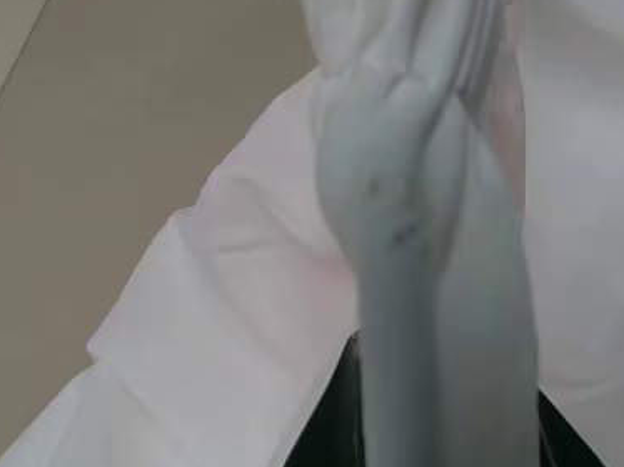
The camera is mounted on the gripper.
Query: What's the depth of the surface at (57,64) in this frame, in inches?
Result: about 14.2 in
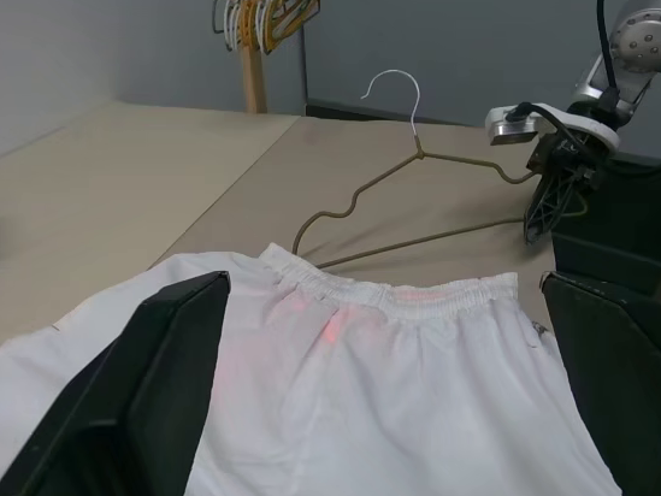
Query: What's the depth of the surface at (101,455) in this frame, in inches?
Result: about 2.4 in
